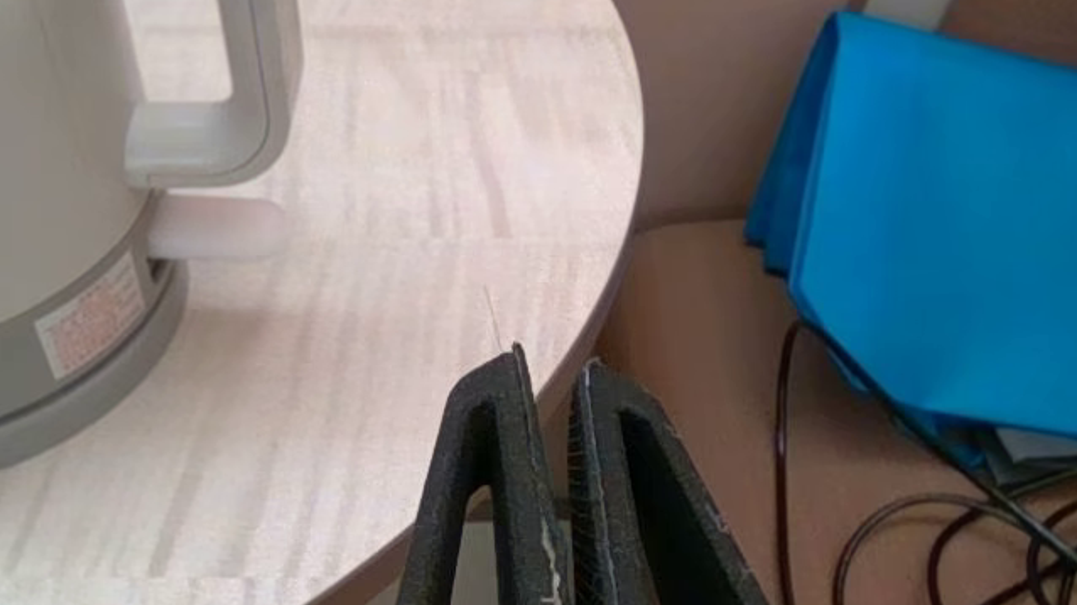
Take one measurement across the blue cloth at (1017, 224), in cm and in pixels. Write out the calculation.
Actual size ≈ 23.1 cm
Endpoints: (968, 418), (1058, 68)
Size in the image = √((1058 − 968)² + (418 − 68)²) = 361 px
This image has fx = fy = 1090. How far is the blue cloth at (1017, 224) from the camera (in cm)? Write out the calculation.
Distance from the camera = focal length × actual size / size in the image = 1090 × 23.1 / 361 = 69.7 cm
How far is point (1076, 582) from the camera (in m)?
0.62
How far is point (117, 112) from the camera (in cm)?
27.0
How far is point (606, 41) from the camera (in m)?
0.43
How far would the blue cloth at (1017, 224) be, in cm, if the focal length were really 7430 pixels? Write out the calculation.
Distance from the camera = focal length × actual size / size in the image = 7430 × 23.1 / 361 = 475.4 cm
